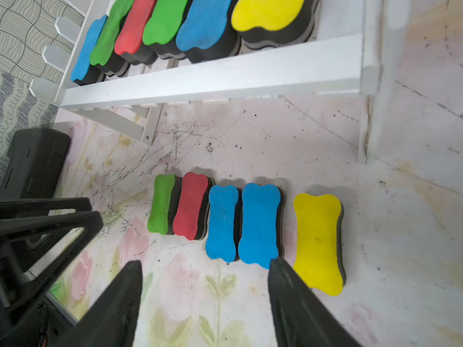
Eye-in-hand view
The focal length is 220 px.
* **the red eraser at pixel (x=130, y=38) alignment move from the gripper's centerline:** Left: 6.0 centimeters, up: 8.0 centimeters.
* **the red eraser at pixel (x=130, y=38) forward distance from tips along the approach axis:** 13.3 centimeters.
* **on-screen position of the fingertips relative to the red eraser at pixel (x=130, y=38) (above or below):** Below.
